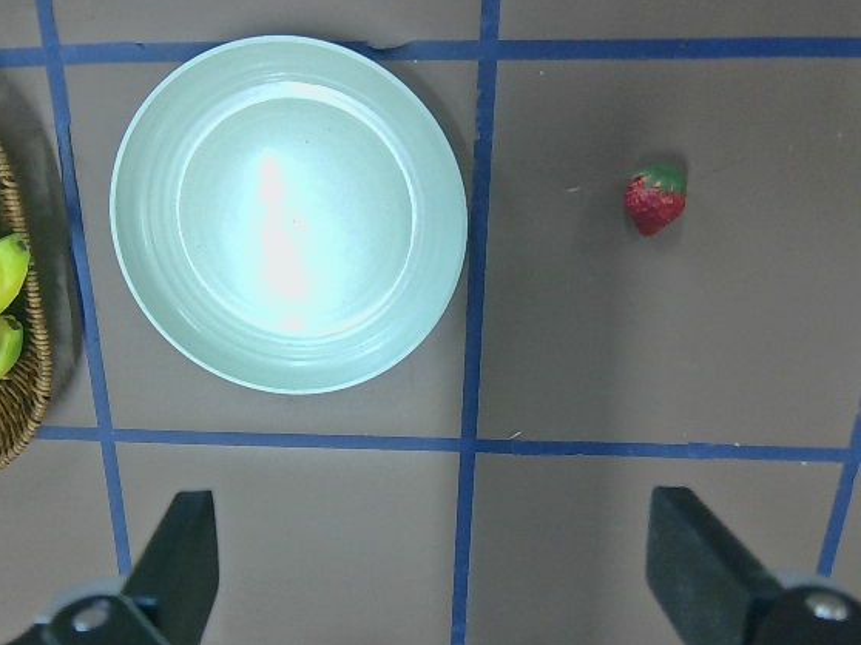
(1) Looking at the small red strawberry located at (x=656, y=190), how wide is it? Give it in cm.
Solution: Approximately 3.7 centimetres.
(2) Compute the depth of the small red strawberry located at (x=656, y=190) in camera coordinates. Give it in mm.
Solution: The small red strawberry located at (x=656, y=190) sits about 374 millimetres away.
